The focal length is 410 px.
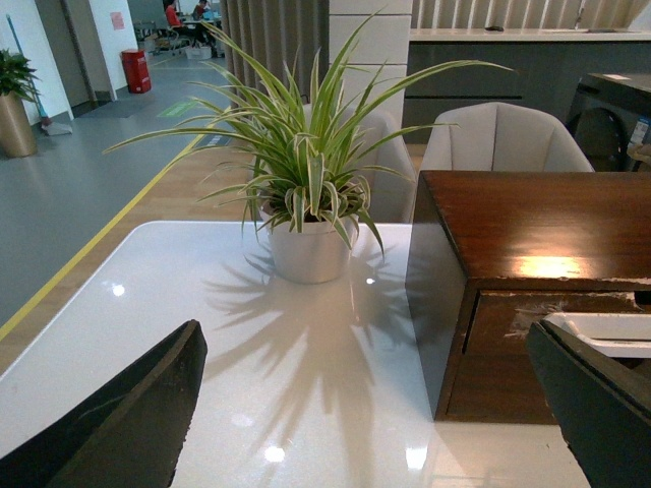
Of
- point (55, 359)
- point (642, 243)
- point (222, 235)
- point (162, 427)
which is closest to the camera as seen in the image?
point (162, 427)

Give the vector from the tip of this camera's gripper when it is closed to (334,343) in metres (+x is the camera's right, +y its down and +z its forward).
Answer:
(0.004, 0.111, 0.477)

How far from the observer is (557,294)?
353mm

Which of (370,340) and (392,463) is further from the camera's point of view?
(370,340)

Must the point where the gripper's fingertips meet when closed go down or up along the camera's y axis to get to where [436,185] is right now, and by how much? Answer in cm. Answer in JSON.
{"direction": "up", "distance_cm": 10.4}

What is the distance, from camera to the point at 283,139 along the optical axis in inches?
23.17

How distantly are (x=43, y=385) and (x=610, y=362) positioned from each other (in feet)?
2.038

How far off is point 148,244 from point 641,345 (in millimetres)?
785

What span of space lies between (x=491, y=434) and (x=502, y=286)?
0.202 m

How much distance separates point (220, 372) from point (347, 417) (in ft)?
0.585

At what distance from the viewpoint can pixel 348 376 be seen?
526mm

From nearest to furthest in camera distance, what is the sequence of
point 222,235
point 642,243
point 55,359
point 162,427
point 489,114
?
point 162,427, point 642,243, point 55,359, point 222,235, point 489,114

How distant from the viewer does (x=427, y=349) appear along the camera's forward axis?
50.1 cm

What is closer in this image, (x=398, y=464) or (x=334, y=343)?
(x=398, y=464)

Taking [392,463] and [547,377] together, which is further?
[392,463]

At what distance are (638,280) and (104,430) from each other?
1.373 feet

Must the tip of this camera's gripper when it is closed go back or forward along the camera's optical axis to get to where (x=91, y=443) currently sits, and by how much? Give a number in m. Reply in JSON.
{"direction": "back", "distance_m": 0.040}

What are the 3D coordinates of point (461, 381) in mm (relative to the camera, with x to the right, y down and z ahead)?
(140, 136, 416)

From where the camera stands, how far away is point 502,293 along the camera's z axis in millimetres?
354

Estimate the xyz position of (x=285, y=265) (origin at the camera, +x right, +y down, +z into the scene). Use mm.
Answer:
(-67, 27, 687)

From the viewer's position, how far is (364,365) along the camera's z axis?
0.543m

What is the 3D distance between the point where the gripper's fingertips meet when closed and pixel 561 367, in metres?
0.045

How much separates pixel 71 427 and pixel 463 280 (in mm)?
339

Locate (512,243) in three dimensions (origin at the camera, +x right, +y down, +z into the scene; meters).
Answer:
(0.184, -0.006, 0.398)

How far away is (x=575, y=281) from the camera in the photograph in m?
0.349

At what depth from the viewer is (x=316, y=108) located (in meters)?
0.607

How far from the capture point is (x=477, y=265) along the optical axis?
36.6 centimetres
